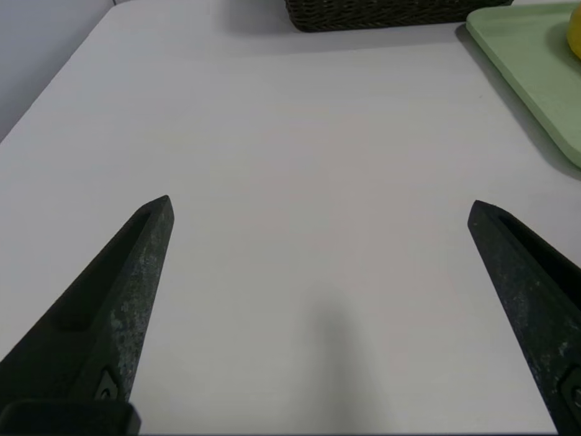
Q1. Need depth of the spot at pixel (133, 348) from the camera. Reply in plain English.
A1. Roughly 90 millimetres from the viewpoint.

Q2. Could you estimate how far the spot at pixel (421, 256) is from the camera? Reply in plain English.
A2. Depth: 222 millimetres.

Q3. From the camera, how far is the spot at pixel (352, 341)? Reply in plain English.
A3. The camera is 190 millimetres from the spot at pixel (352, 341).

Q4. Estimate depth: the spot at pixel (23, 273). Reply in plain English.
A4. Roughly 233 millimetres.

